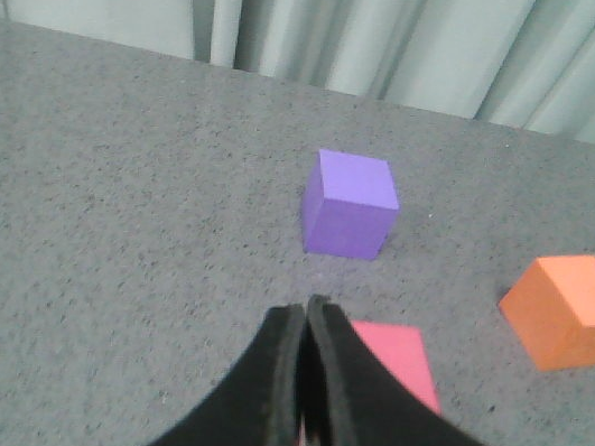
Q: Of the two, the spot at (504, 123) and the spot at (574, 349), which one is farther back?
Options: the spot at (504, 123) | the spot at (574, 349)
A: the spot at (504, 123)
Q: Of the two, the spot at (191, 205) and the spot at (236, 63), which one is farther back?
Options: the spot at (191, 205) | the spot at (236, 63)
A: the spot at (236, 63)
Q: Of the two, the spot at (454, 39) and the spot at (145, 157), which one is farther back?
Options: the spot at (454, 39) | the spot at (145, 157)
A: the spot at (454, 39)
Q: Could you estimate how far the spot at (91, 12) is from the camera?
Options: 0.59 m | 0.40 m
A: 0.59 m
